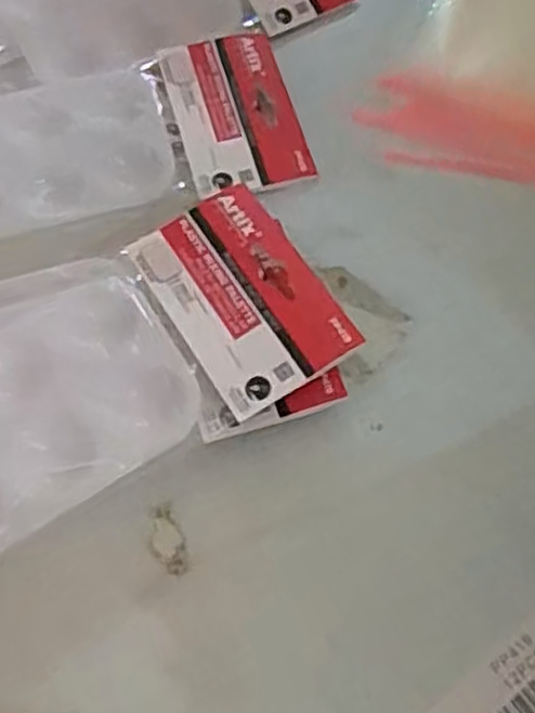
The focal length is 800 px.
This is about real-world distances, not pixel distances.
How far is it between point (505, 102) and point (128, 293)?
226 mm

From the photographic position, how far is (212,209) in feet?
1.208

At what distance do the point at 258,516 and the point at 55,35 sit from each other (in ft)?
1.002

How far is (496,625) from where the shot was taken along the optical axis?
0.315 metres

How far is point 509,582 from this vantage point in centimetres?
32.0

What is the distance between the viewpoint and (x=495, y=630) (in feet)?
1.031

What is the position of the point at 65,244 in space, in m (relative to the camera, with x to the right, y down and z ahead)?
(-0.099, -0.056, 0.403)

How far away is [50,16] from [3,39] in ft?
0.102

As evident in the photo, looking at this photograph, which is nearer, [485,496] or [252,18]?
[485,496]

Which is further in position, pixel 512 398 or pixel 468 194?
pixel 468 194

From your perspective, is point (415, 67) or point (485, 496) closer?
point (485, 496)

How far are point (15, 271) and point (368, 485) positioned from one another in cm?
20.0

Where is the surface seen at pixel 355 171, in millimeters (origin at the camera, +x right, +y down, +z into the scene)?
(47, -97, 412)

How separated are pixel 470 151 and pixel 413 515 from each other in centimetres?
19.4

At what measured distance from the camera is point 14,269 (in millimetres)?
401

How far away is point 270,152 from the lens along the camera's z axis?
420 millimetres

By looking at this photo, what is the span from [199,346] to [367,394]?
79mm

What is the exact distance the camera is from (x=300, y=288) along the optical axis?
35.7 cm

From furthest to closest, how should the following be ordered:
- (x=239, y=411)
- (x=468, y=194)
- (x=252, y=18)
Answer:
(x=252, y=18), (x=468, y=194), (x=239, y=411)

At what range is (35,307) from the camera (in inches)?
14.61

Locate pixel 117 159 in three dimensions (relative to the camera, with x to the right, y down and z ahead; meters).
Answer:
(-0.077, -0.103, 0.417)

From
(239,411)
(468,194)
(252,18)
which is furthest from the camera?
(252,18)

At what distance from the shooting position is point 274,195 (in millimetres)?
411
